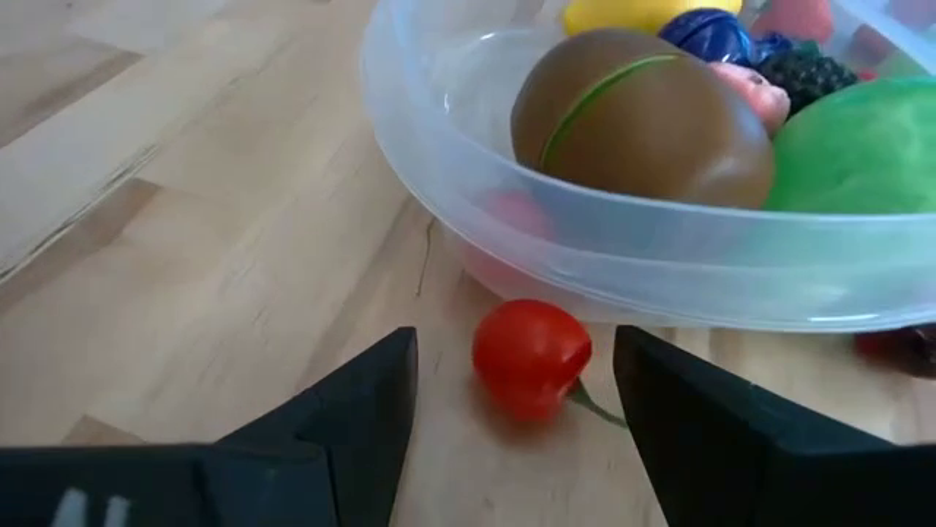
The width of the small round red toy tomato near column 533, row 356 is 0.024 m.
The estimated depth of the small round red toy tomato near column 533, row 356 from the camera is 0.099 m.
